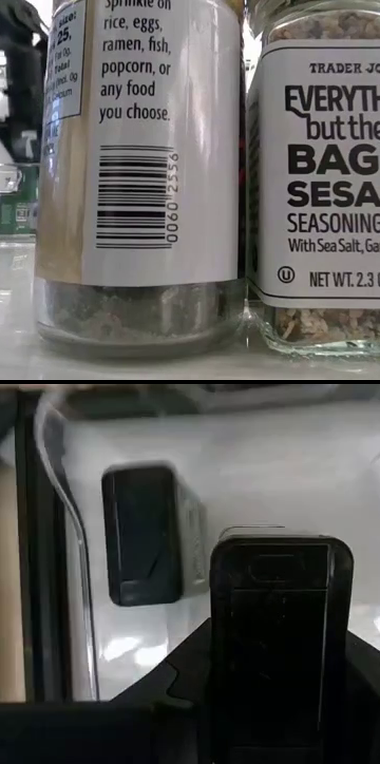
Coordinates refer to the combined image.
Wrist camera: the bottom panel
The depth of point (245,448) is 9 inches.
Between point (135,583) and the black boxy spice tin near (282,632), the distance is 3 inches.
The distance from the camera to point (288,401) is 9 inches.
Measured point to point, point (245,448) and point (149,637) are 6 inches apart.
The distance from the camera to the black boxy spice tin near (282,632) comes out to 3 inches.
